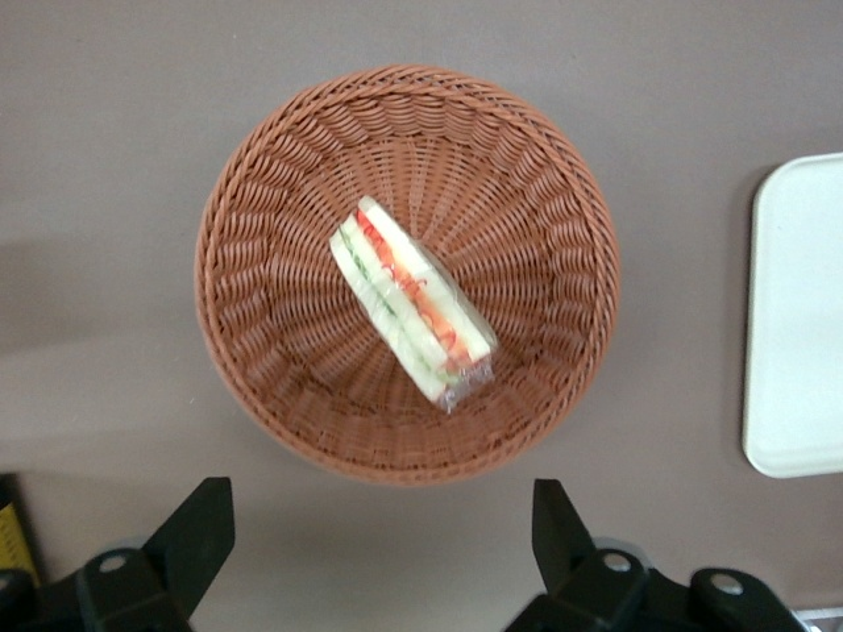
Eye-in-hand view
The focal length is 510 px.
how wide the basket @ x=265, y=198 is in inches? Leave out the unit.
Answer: 11.4
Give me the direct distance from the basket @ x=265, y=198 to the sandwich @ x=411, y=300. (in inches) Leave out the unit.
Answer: 5.5
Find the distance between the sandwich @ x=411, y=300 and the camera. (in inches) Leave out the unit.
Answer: 12.2
